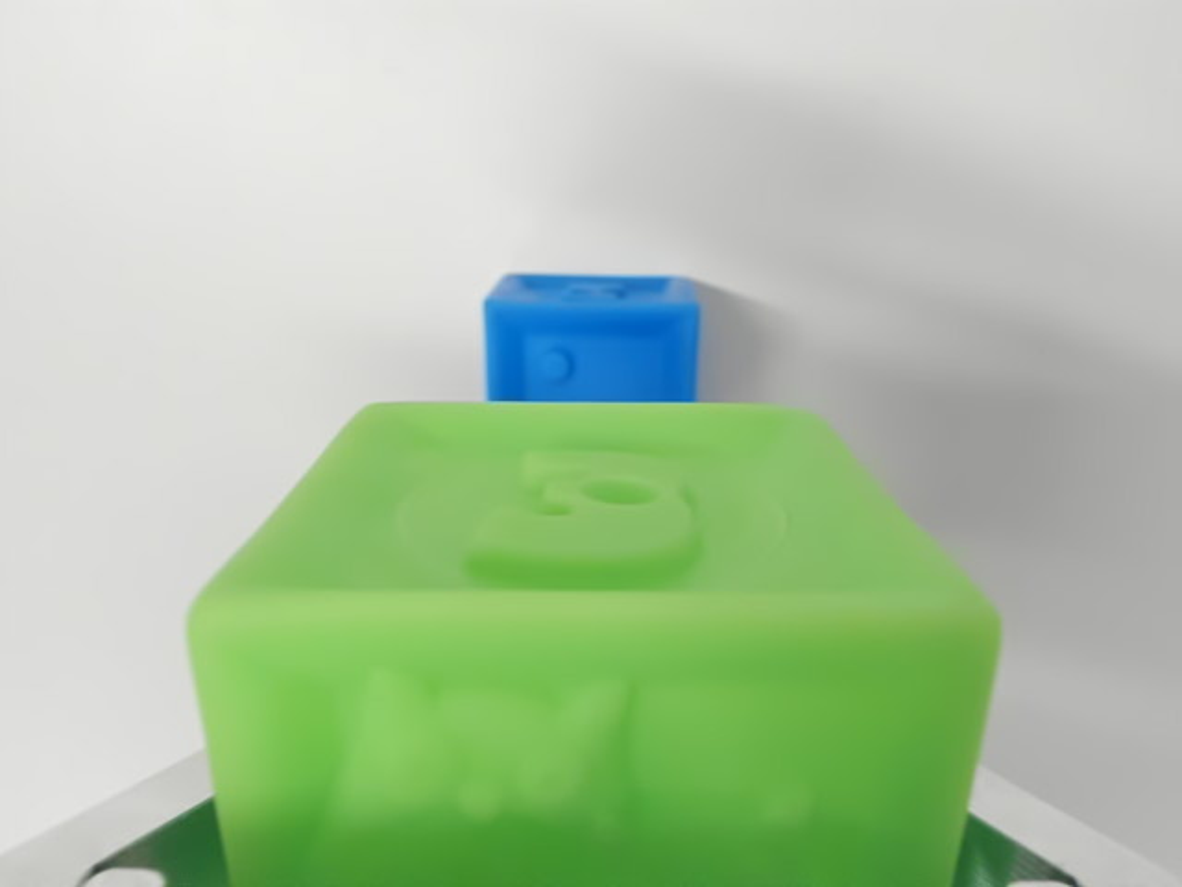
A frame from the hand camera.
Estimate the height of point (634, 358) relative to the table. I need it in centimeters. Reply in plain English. It's 5 centimetres up.
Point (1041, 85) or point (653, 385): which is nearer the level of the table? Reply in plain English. Point (1041, 85) is lower.
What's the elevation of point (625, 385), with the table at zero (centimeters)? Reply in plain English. It's 5 centimetres up.
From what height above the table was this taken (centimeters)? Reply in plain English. It's 28 centimetres up.
